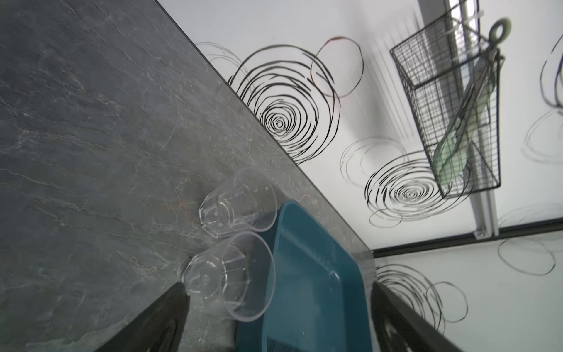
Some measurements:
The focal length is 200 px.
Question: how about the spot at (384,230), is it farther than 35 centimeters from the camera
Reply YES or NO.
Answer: YES

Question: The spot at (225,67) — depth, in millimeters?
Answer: around 471 millimeters

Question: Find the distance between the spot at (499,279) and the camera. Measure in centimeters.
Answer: around 66.4 centimeters

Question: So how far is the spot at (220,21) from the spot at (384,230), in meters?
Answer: around 0.873 meters

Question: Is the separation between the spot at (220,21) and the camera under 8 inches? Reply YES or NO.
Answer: NO

